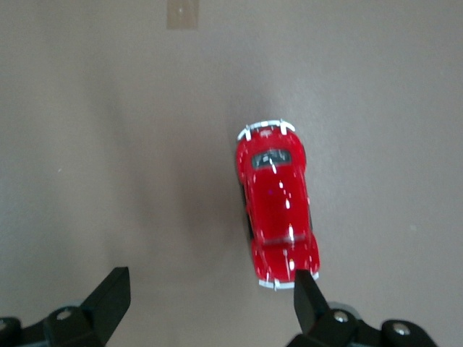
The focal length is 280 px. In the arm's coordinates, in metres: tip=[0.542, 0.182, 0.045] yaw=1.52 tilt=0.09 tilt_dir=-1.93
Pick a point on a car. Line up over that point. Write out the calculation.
Car: at (270, 152)
Spot straight below the gripper: (223, 247)
Gap right in the image ≈ 0.033 m
Gap up in the image ≈ 0.072 m
Image right, in the arm's axes = (cos(yaw), sin(yaw)) = (cos(1.52), sin(1.52)) = (0.051, 0.999)
Image up, in the arm's axes = (-sin(yaw), cos(yaw)) = (-0.999, 0.051)
Move = gap right × image right + gap up × image up = 0.033 × (0.051, 0.999) + 0.072 × (-0.999, 0.051) = (-0.070, 0.037) m
Goal = tip + move = (0.542, 0.182) + (-0.070, 0.037) = (0.472, 0.219) m
Length of the move = √((-0.070)² + 0.037²) = 0.079 m
Lined up to begin with (within 0.02 m)? 0.079 ≥ 0.02, so no
